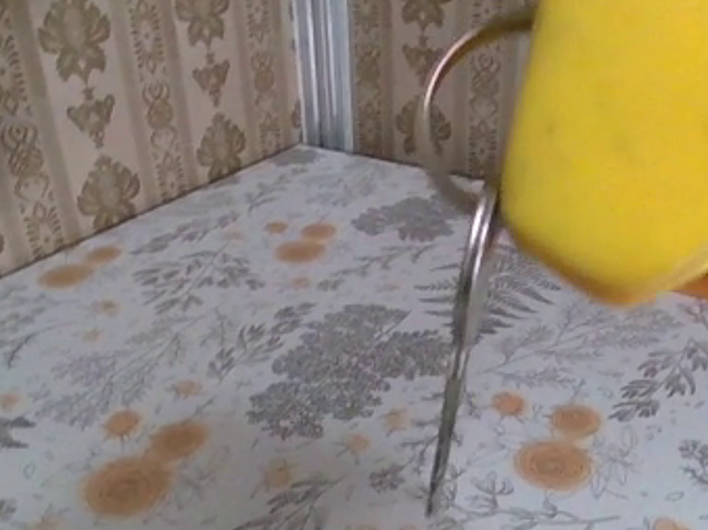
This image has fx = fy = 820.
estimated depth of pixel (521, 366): 20 in
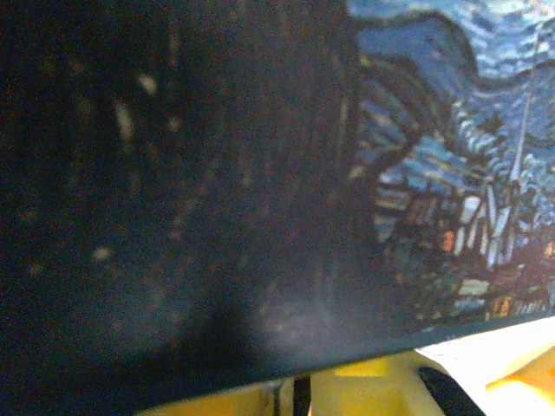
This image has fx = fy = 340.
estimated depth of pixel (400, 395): 2 in
